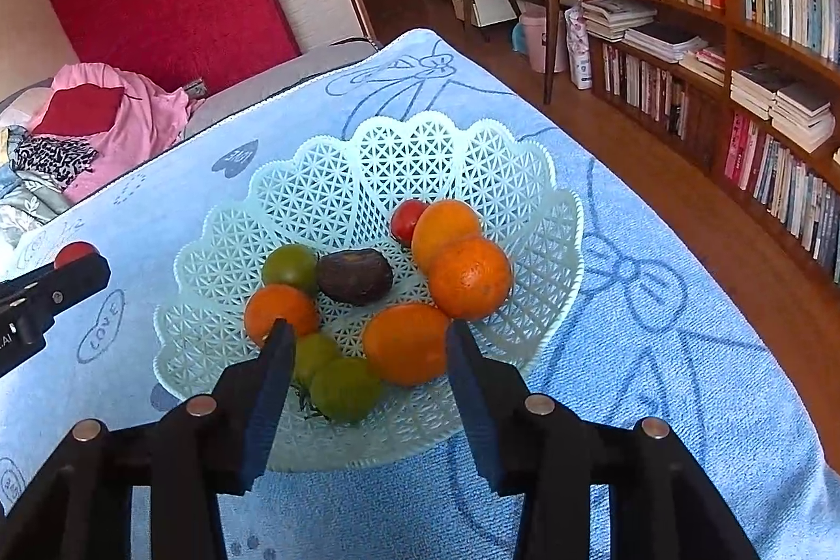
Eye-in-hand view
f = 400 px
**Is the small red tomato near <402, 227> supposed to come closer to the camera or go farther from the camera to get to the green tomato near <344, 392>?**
Closer.

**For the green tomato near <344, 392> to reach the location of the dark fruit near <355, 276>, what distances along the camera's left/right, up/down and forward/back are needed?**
0.3 centimetres right / 4.3 centimetres up / 5.0 centimetres forward.

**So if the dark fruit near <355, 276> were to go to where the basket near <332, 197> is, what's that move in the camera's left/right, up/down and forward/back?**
1.7 centimetres left / 4.6 centimetres up / 6.8 centimetres forward.

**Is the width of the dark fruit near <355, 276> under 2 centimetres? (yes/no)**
No.

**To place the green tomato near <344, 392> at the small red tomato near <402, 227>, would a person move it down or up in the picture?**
Up.

